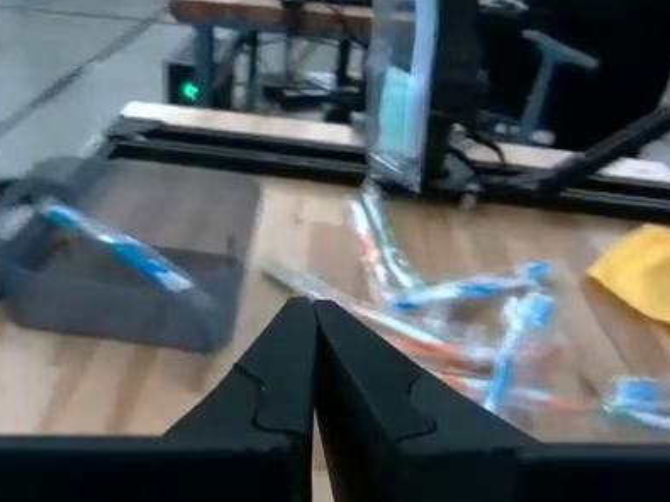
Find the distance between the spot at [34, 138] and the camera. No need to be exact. 103 inches
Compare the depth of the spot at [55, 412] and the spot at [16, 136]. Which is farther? the spot at [16, 136]
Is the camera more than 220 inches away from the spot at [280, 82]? no
